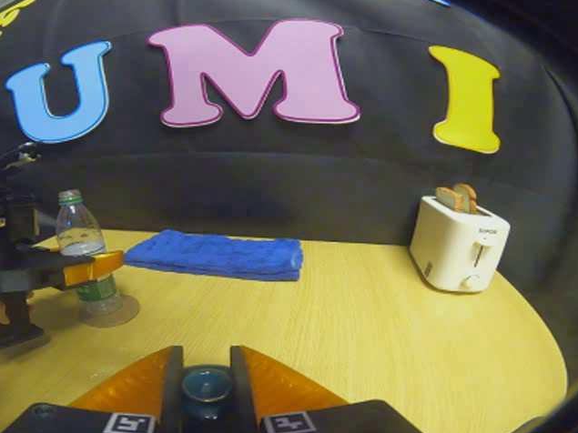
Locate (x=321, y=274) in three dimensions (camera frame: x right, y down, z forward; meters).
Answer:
(0.062, 0.114, 0.509)

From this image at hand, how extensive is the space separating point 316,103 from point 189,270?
0.425 metres

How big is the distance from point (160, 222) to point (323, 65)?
53.4cm

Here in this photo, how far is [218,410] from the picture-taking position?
0.294 feet

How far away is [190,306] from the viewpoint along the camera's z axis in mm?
391

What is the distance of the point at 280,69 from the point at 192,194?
0.351 meters

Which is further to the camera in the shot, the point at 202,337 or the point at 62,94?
the point at 62,94

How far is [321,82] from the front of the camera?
0.493 metres

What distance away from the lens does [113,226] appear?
648mm

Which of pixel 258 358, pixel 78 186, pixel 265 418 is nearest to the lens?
pixel 265 418

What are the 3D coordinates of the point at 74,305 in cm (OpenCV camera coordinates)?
(-34.0, 16.1, 35.2)

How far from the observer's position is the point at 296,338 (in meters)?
0.334

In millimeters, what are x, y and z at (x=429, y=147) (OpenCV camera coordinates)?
(295, -160, 533)

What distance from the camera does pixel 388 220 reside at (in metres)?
0.618

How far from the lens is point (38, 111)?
1.563ft

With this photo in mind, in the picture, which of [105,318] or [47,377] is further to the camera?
[105,318]

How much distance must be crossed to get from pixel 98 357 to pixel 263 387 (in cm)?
29.6

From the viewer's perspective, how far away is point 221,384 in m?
0.101

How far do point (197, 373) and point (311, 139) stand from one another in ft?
1.678

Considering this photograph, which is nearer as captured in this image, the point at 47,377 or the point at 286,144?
the point at 47,377

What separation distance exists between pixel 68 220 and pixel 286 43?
0.500 m

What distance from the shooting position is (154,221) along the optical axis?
0.638 meters

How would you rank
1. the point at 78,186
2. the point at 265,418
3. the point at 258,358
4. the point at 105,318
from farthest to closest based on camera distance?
the point at 78,186, the point at 105,318, the point at 258,358, the point at 265,418
